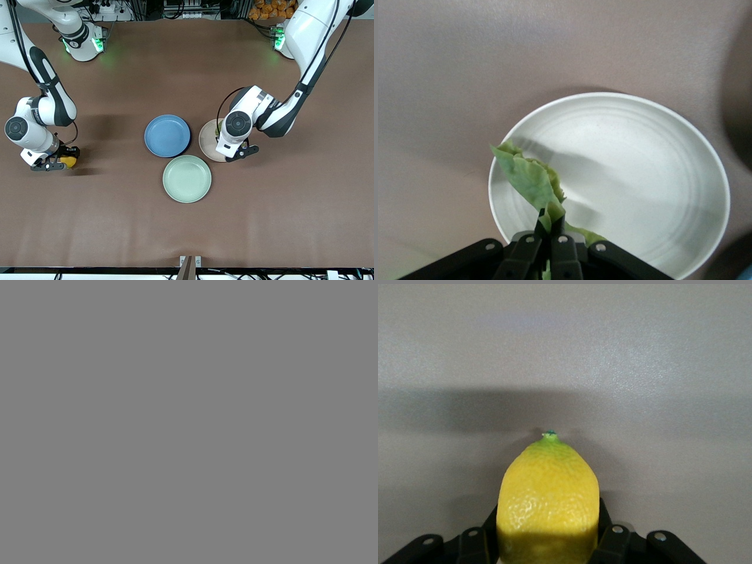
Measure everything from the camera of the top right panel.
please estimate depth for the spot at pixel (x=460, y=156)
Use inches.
It's 9.1 inches away.
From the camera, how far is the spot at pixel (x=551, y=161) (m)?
Depth: 0.204 meters.
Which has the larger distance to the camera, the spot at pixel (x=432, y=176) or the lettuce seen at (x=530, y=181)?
I'd go with the spot at pixel (x=432, y=176).
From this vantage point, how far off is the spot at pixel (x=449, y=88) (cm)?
It's about 20.8 centimeters away.
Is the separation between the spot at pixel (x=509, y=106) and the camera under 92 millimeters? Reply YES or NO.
NO
